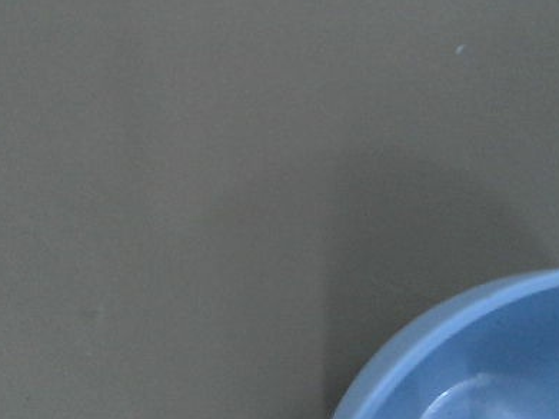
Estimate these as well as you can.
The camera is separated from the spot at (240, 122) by 19.2 cm.
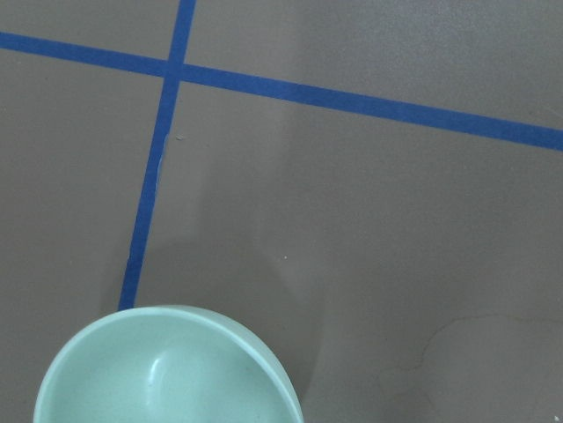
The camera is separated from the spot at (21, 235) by 25.8 cm.
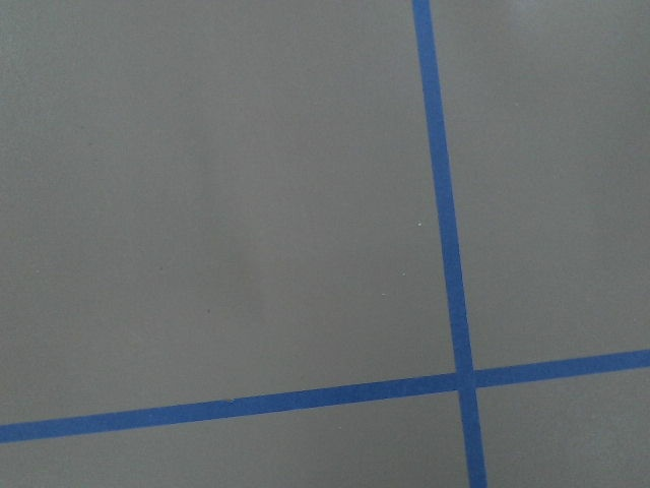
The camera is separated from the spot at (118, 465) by 26.7 cm.
